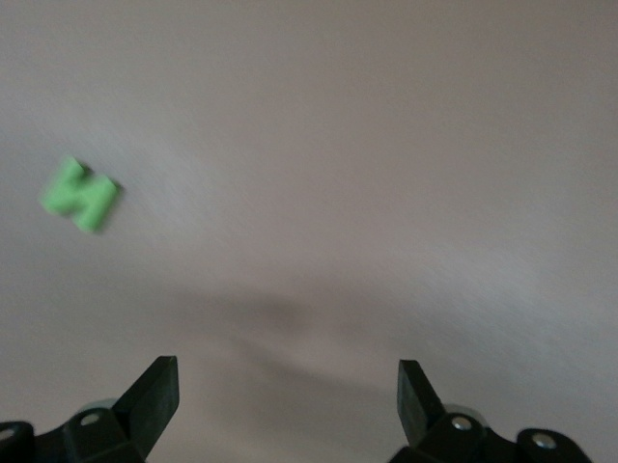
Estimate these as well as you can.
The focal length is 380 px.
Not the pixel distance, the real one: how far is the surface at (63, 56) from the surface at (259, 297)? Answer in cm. 17.6 cm
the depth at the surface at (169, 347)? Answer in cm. 21.2 cm
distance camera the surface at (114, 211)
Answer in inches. 8.3 in
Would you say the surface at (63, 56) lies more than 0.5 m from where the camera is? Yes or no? no
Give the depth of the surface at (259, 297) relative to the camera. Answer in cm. 21.6 cm
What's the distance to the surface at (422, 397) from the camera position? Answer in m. 0.120 m
